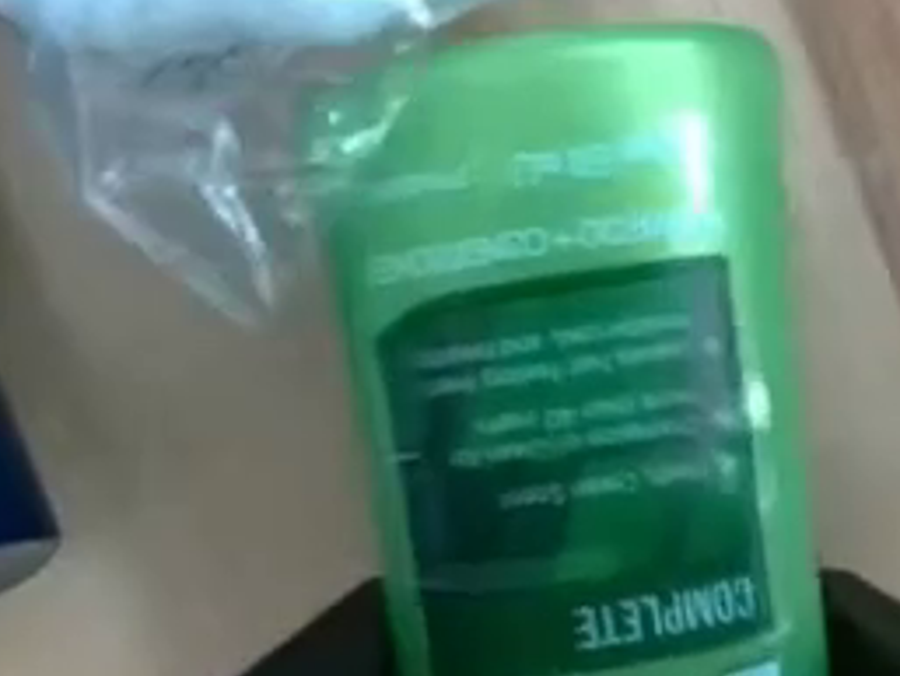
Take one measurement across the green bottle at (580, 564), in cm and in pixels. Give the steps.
Physical size ≈ 3.2 cm
Edges: (387, 581), (809, 544)
Apparent size = √((809 - 387)² + (581 - 544)²) = 424 px
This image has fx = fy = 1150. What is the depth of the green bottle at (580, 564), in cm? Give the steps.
Depth = focal length × physical size / apparent size = 1150 × 3.2 / 424 = 8.7 cm
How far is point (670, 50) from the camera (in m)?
0.08
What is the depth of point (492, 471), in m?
0.08
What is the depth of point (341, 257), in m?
0.09
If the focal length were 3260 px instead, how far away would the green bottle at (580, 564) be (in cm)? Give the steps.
Depth = focal length × physical size / apparent size = 3260 × 3.2 / 424 = 24.6 cm
